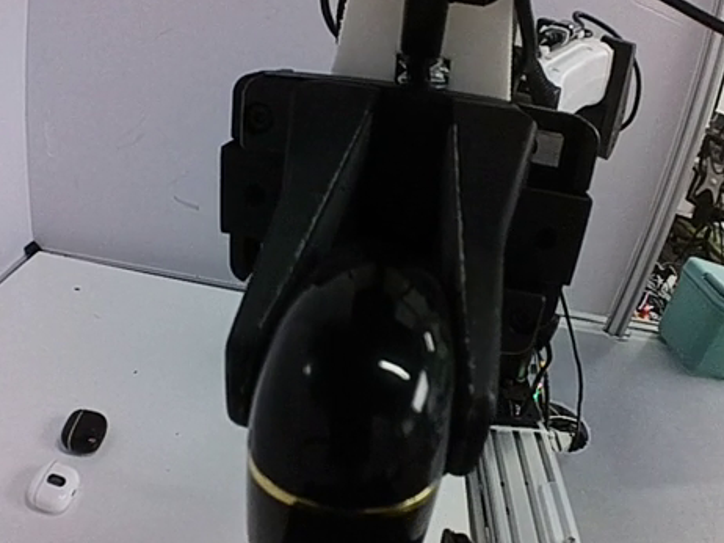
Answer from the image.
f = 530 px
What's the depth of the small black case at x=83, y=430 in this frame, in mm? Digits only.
485
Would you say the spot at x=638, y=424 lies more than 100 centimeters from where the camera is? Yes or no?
No.
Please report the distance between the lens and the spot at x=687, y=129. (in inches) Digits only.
28.1
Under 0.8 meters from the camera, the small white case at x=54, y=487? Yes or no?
Yes.
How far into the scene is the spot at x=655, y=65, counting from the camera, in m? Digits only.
0.682
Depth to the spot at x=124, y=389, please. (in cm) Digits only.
57.8
